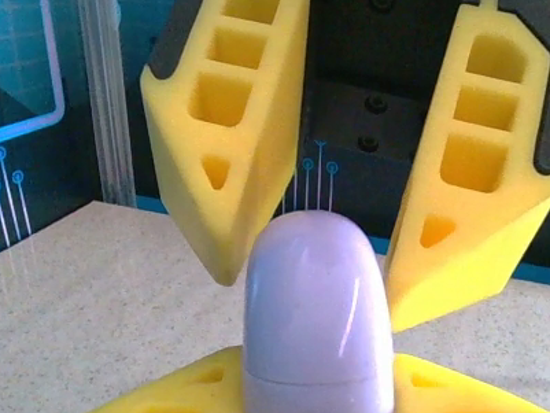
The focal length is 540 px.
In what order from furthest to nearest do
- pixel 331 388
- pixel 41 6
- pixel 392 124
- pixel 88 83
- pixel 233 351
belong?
1. pixel 88 83
2. pixel 41 6
3. pixel 392 124
4. pixel 233 351
5. pixel 331 388

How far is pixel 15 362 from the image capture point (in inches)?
20.78

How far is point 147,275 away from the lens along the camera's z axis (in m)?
0.671

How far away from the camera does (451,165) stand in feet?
0.315

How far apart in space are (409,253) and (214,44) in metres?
0.056

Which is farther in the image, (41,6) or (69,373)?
(41,6)

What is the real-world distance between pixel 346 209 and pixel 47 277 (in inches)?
15.81

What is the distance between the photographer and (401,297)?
0.083 meters

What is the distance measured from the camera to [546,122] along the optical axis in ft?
0.296

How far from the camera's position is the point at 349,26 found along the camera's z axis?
0.135m

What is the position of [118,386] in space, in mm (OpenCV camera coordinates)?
(-140, 162, 498)

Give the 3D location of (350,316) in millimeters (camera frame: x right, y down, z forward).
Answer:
(9, 14, 66)

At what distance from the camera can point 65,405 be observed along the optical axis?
477 millimetres

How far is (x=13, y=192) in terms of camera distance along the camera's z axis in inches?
28.90

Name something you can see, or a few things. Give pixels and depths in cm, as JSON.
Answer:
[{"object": "charging case", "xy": [314, 314], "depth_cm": 6.6}]

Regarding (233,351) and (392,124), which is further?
(392,124)

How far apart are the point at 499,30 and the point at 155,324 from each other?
1.757ft
